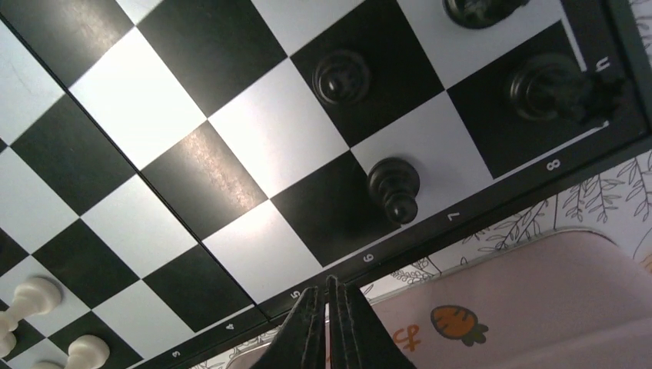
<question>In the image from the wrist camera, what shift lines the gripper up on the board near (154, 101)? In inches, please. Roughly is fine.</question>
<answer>left by 2 / up by 2</answer>
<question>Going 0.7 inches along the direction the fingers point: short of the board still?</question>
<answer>Yep.</answer>
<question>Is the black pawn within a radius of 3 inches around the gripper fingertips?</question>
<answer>Yep.</answer>
